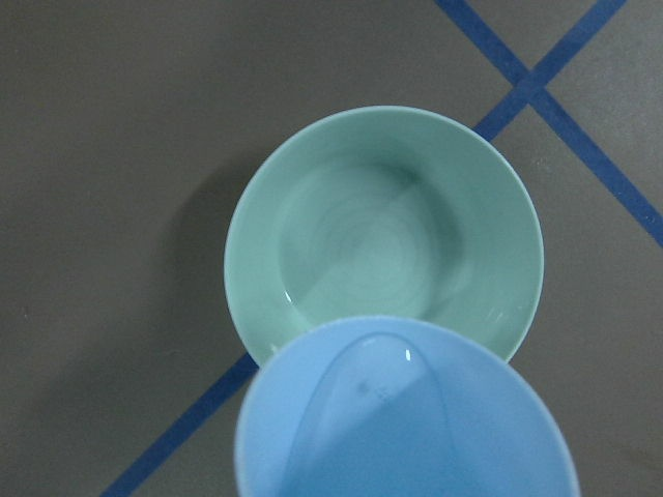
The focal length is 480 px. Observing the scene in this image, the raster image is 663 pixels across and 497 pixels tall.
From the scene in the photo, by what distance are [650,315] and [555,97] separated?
114 mm

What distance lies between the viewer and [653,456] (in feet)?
0.775

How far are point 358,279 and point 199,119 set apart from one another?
0.101 metres

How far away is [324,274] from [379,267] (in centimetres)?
2.5

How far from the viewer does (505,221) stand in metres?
0.189

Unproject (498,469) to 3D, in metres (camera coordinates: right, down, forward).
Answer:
(0.050, 0.067, 0.143)

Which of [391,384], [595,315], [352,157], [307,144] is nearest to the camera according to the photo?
[391,384]

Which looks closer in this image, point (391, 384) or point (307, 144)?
point (391, 384)

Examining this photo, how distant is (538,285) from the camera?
179 mm

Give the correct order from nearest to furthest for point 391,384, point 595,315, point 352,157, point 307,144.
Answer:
point 391,384
point 307,144
point 352,157
point 595,315

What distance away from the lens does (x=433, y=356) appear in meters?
0.150

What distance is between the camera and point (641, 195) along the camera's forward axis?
0.223 m

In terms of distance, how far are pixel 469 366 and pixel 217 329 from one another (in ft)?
0.398

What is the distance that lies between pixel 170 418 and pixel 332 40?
18.8 centimetres

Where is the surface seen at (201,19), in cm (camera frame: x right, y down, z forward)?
(-5.7, -9.9, 20.8)

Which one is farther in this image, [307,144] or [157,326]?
[157,326]

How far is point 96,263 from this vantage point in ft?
0.708

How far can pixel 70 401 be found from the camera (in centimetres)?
22.1

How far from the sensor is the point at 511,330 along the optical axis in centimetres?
18.5

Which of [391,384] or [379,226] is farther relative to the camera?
[379,226]

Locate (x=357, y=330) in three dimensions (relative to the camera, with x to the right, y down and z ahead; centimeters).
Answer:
(0.8, 2.6, 15.0)

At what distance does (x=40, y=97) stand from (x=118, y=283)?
88 millimetres

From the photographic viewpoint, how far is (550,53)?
0.215 metres
